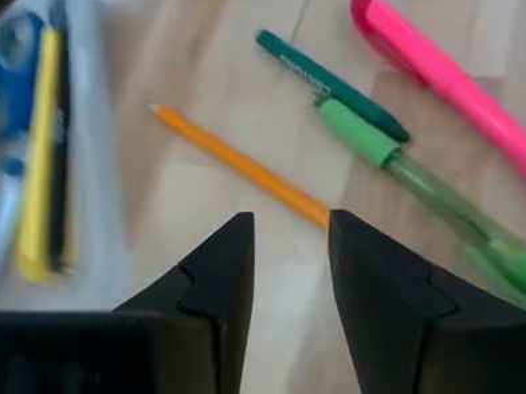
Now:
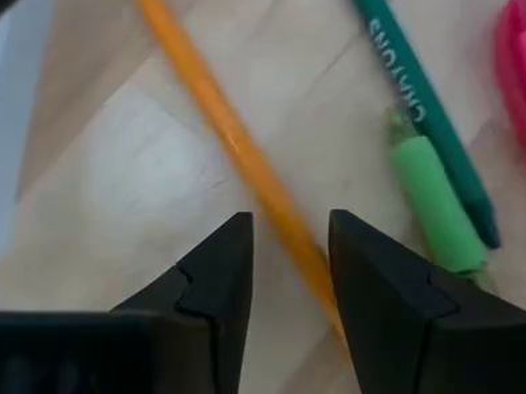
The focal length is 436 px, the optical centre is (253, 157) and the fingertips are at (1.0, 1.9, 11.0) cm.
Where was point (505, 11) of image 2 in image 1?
[352, 10]
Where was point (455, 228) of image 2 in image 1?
[372, 140]
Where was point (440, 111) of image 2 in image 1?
[340, 82]
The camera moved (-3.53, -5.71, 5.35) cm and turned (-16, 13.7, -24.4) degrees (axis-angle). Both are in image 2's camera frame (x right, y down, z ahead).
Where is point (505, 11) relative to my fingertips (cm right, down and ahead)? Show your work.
Same point in image 1: (352, 10)
Lens distortion: small
Without the rotation = (352, 10) rotated by (16, -13.7, 24.4) degrees = (337, -90)
Parallax in x = 337 − 505 = -168 px
Pixels from centre = 337 − 253 = 84 px
Depth = (focal length × move right − pixels from centre × move ahead) / parallax = (436 × (-3.53) − 84 × 5.35) / (-168) = (-1539.08 − 449.4) / (-168) = -1988.48 / (-168) = 11.8 cm
Right of the camera = (x − centre x) × depth / focal length = (505 − 253) × 11.8 / 436 = 6.8 cm
Down from the camera = (y − centre y) × depth / focal length = (11 − 157) × 11.8 / 436 = -4.0 cm
Offset = (right, down, depth) − fingertips = (6.8, -4.0, 11.8) − (1.0, 1.9, 11.0) = (5.8, -5.9, 0.8) cm
Between the fingers? no
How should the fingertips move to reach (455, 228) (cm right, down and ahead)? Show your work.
Same point in image 1: (372, 140)
Lens distortion: small
Without the rotation = (372, 140) rotated by (16, -13.7, 24.4) degrees = (292, 50)
Parallax in y = 50 − 228 = -178 px
Pixels from centre = 50 − 157 = -107 px
Depth = (focal length × move down − pixels from centre × move ahead) / parallax = (436 × (-5.71) − (-107) × 5.35) / (-178) = (-2489.56 − (-572.45)) / (-178) = -1917.11 / (-178) = 10.8 cm
Right of the camera = (x − centre x) × depth / focal length = (455 − 253) × 10.8 / 436 = 5.0 cm
Down from the camera = (y − centre y) × depth / focal length = (228 − 157) × 10.8 / 436 = 1.8 cm
Offset = (right, down, depth) − fingertips = (5.0, 1.8, 10.8) − (1.0, 1.9, 11.0) = (4.0, -0.1, -0.2) cm
Between the fingers? maybe
